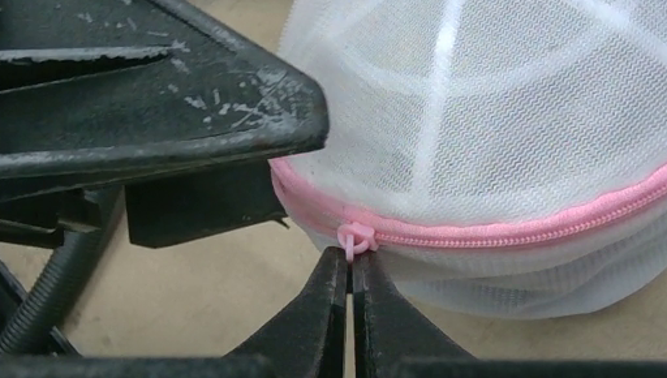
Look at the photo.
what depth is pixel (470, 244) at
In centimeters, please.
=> Pixel (470, 244) lies at roughly 12.8 centimeters from the camera.
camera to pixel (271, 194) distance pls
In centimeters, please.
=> Seen from the camera, pixel (271, 194) lies at a depth of 18.5 centimeters.
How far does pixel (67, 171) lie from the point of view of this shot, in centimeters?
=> Pixel (67, 171) lies at roughly 11.4 centimeters from the camera.
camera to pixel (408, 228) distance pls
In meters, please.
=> The range from the camera to pixel (408, 228) is 0.132 meters.
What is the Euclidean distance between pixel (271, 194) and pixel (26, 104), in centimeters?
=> A straight line from pixel (271, 194) to pixel (26, 104) would be 8.1 centimeters long.
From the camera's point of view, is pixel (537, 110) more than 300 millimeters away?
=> No.
